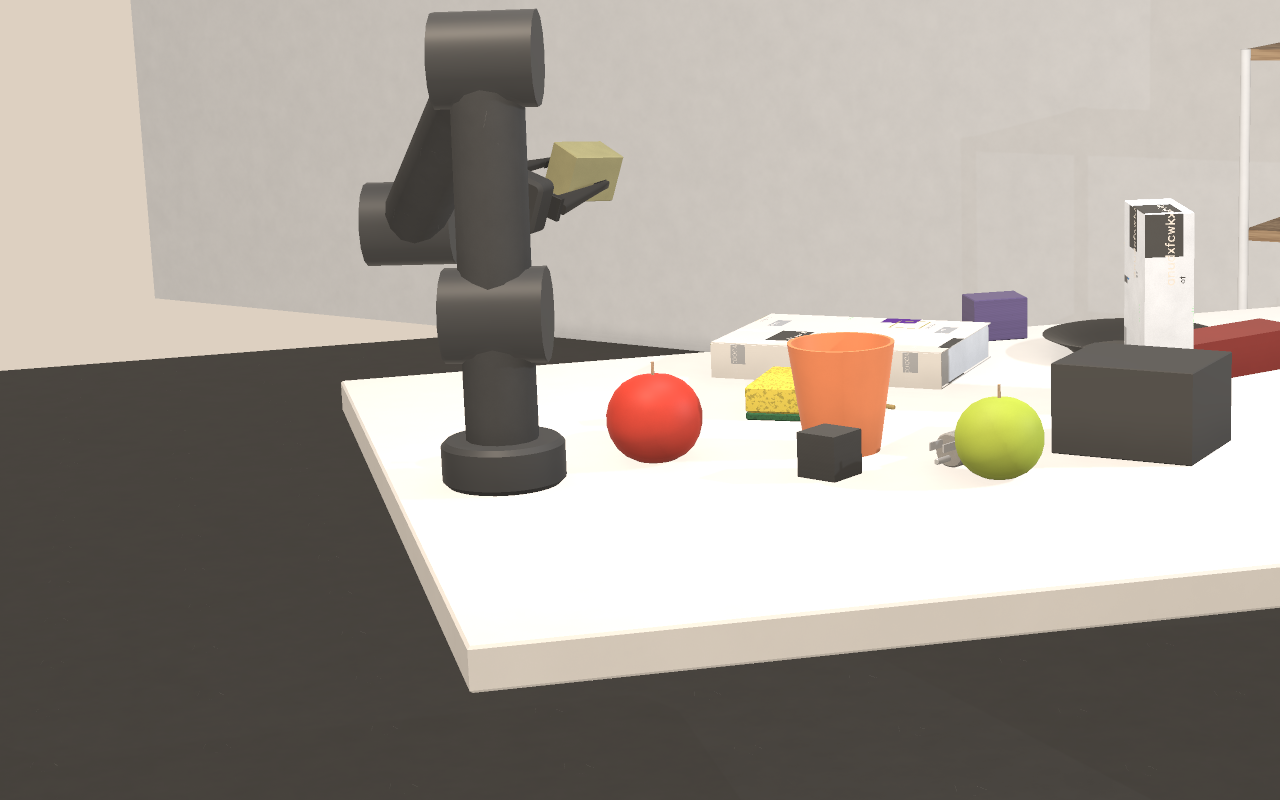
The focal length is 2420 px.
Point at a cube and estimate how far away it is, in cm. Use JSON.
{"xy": [829, 452], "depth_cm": 182.5}
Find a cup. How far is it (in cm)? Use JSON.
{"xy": [843, 381], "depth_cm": 187.9}
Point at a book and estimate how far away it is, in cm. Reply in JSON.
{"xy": [914, 350], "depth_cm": 214.8}
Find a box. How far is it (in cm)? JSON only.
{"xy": [1158, 273], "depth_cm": 197.5}
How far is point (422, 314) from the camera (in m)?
6.865
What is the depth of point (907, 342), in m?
2.186
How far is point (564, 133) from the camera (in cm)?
644.1
